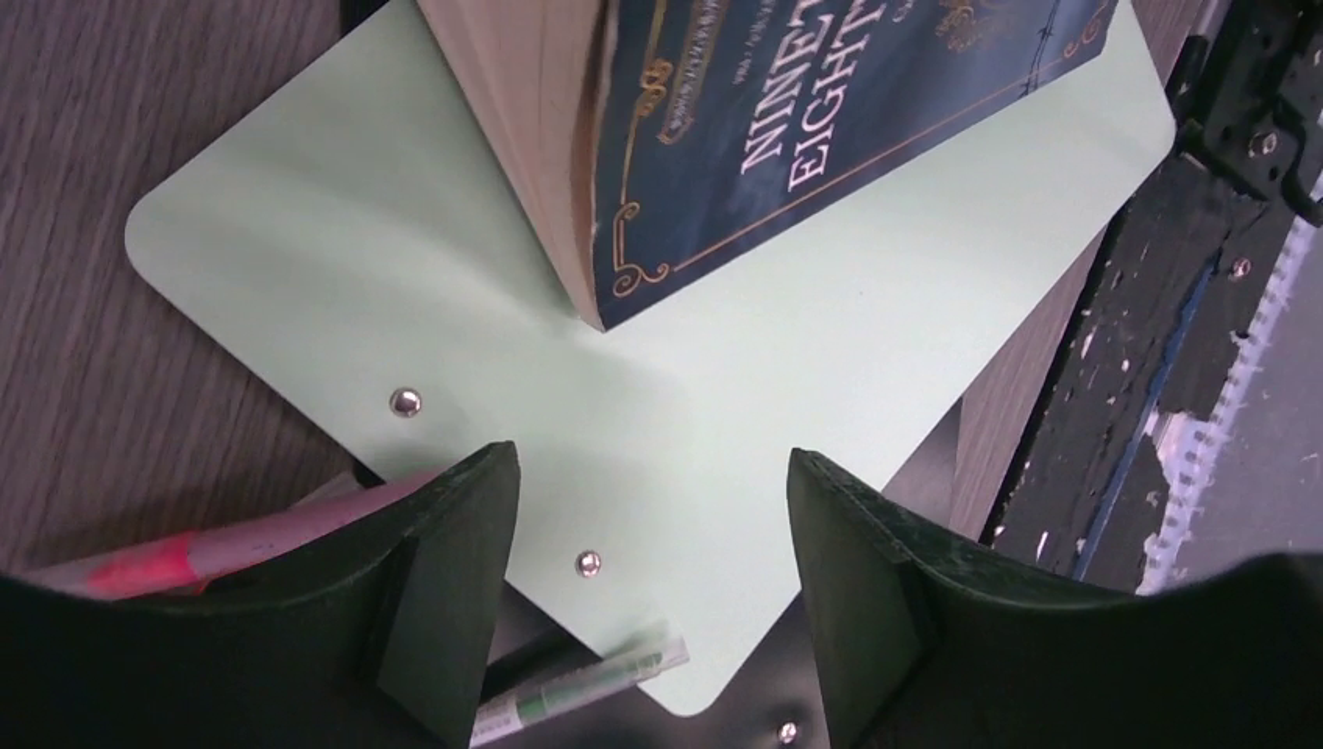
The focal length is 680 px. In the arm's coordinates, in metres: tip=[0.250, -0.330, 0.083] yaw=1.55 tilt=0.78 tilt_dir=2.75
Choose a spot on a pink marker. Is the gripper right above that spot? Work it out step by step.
Pink marker: pixel (187, 557)
Going straight down, the gripper lands at: (587, 411)
Gap right in the image ≈ -0.101 m
Gap up in the image ≈ -0.028 m
Image right, in the arm's axes = (cos(yaw), sin(yaw)) = (cos(1.55), sin(1.55)) = (0.021, 1.000)
Image up, in the arm's axes = (-sin(yaw), cos(yaw)) = (-1.000, 0.021)
Move = gap right × image right + gap up × image up = -0.101 × (0.021, 1.000) + (-0.028) × (-1.000, 0.021) = (0.026, -0.102) m
Target = tip + move = (0.250, -0.330) + (0.026, -0.102) = (0.276, -0.432) m
Length of the move = √(0.026² + (-0.102)²) = 0.105 m
Lined up (within 0.02 m)? 0.105 ≥ 0.02, so no
